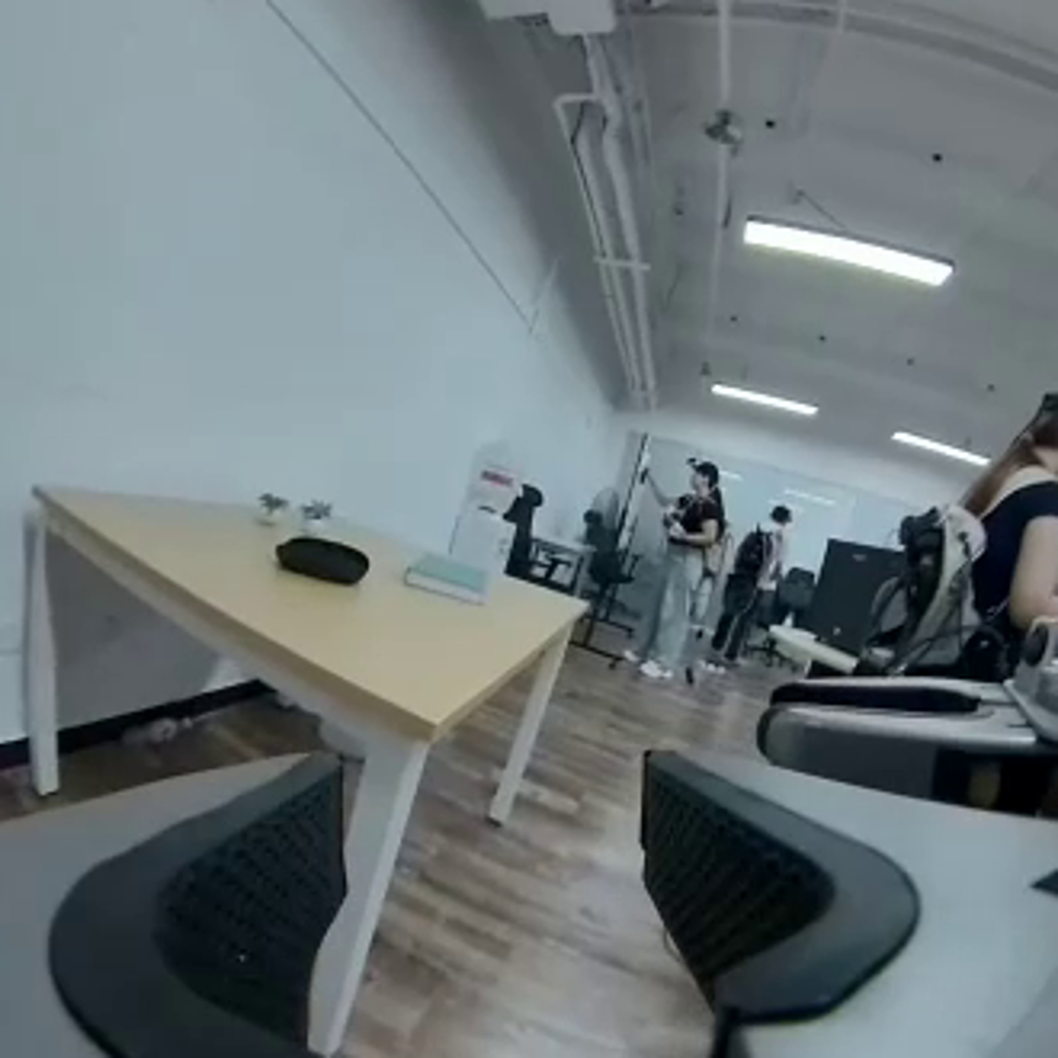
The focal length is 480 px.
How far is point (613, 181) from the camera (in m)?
2.303
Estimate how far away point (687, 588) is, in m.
3.558
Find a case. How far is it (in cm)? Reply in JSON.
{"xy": [325, 556], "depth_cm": 83.8}
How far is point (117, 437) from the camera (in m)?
1.001
